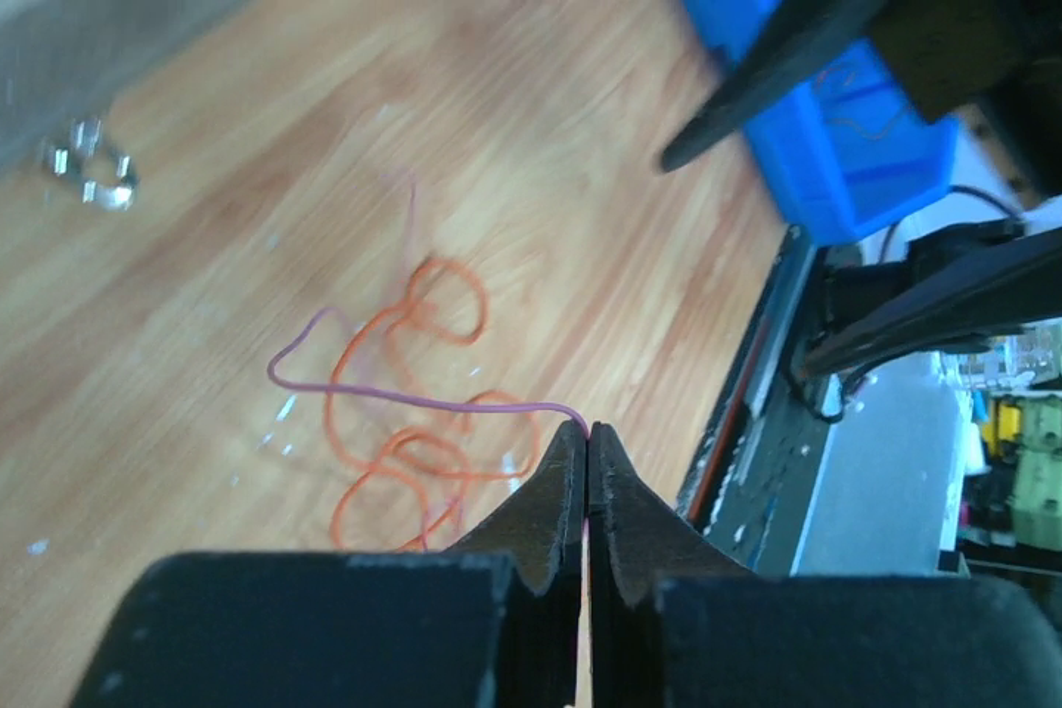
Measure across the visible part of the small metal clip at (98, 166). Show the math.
Actual size ≈ 1.5 cm
Endpoints: (74, 185), (120, 149)
Size in pixels = √((120 - 74)² + (185 - 149)²) = 58 px
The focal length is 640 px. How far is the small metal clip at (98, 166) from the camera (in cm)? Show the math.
Depth = focal length × actual size / size in pixels = 640 × 1.5 / 58 = 16.6 cm
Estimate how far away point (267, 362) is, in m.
0.204
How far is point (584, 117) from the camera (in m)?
0.327
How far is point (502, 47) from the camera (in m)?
0.286
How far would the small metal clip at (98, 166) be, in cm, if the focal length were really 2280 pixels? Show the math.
Depth = focal length × actual size / size in pixels = 2280 × 1.5 / 58 = 59.0 cm
